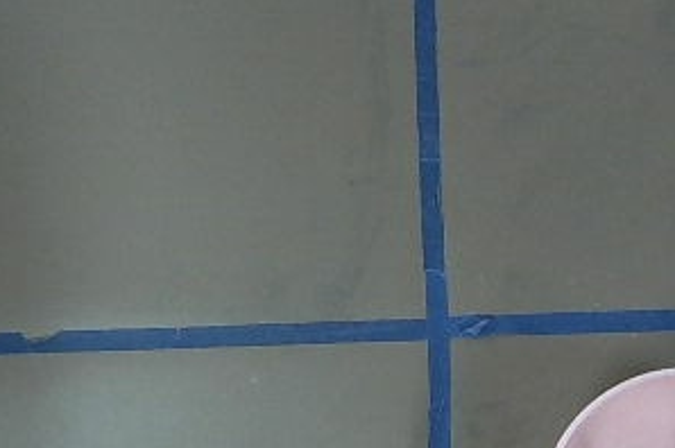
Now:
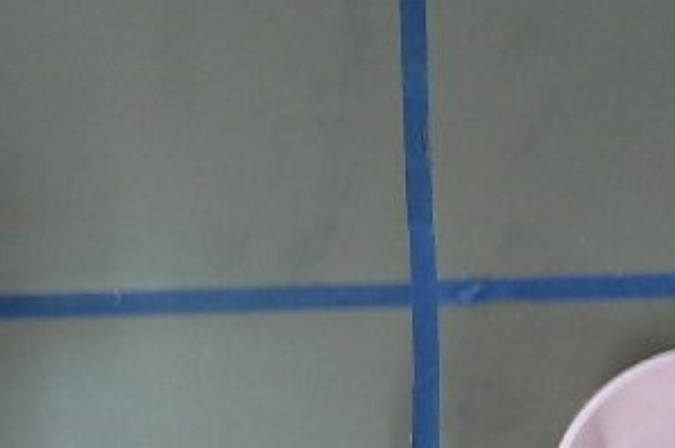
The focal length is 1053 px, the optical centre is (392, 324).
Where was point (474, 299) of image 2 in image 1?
[480, 333]
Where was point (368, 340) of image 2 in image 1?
[390, 368]
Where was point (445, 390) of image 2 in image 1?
[456, 411]
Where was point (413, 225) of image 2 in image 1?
[428, 270]
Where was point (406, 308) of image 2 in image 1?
[423, 340]
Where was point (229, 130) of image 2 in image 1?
[273, 192]
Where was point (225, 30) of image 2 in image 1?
[270, 109]
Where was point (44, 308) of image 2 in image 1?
[115, 343]
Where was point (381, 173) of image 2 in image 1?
[401, 227]
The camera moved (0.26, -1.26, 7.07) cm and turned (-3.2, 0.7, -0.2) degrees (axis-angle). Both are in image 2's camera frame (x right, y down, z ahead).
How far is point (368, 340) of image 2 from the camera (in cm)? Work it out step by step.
In image 1: (390, 368)
Lens distortion: small
With the camera's turn undone = (390, 368) rotated by (3.2, -0.7, 0.2) degrees = (377, 309)
Parallax in y = 309 - 340 = -31 px
Pixels from centre = 309 - 324 = -15 px
Depth = (focal length × move down - pixels from centre × move ahead) / parallax = (1053 × (-1.26) - (-15) × 7.07) / (-31) = (-1326.78 - (-106.05)) / (-31) = -1220.73 / (-31) = 39.4 cm
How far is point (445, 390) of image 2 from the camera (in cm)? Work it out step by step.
In image 1: (456, 411)
Lens distortion: small
With the camera's turn undone = (456, 411) rotated by (3.2, -0.7, 0.2) degrees = (443, 352)
Parallax in y = 352 - 390 = -38 px
Pixels from centre = 352 - 324 = 28 px
Depth = (focal length × move down - pixels from centre × move ahead) / parallax = (1053 × (-1.26) - 28 × 7.07) / (-38) = (-1326.78 - 197.96) / (-38) = -1524.74 / (-38) = 40.1 cm
